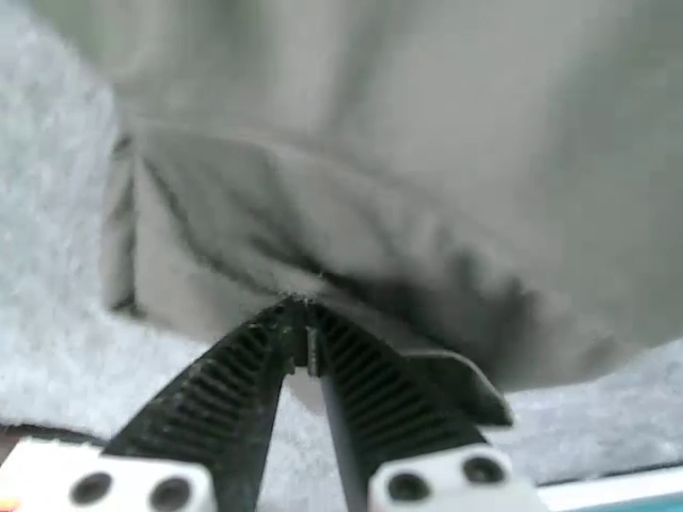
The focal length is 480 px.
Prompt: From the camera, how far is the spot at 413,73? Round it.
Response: Approx. 0.10 metres

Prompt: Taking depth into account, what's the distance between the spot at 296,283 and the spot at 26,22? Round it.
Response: Approx. 0.09 metres

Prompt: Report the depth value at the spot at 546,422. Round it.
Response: Approx. 0.17 metres

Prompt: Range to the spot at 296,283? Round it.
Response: Approx. 0.14 metres

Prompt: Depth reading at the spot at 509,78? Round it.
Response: Approx. 0.10 metres

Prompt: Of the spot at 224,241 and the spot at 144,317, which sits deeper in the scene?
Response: The spot at 144,317

